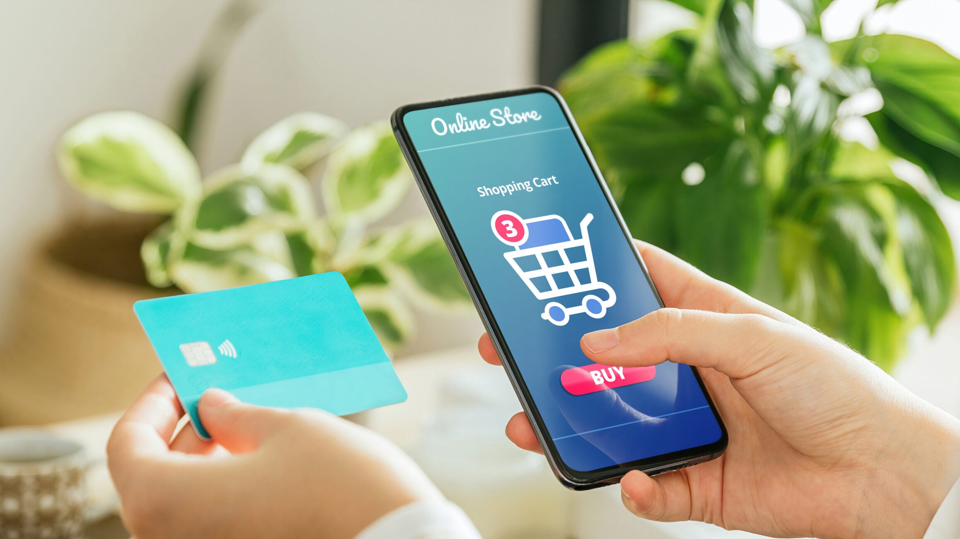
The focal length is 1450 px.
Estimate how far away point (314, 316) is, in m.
0.51
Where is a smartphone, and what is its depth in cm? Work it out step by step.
Location: (555, 281)
Opposite edges: (460, 99), (654, 471)
Size in the image = sqrt((654 - 460)**2 + (471 - 99)**2) = 420 px
Actual size ~ 16.0 cm
Depth = focal length * actual size / size in the image = 1450 * 16.0 / 420 = 55.2 cm
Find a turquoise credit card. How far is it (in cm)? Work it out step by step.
Location: (273, 346)
Opposite edges: (143, 329), (389, 361)
Size in the image = sqrt((389 - 143)**2 + (361 - 329)**2) = 248 px
Actual size ~ 8.5 cm
Depth = focal length * actual size / size in the image = 1450 * 8.5 / 248 = 49.7 cm
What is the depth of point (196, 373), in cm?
48.1
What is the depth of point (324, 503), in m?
0.42
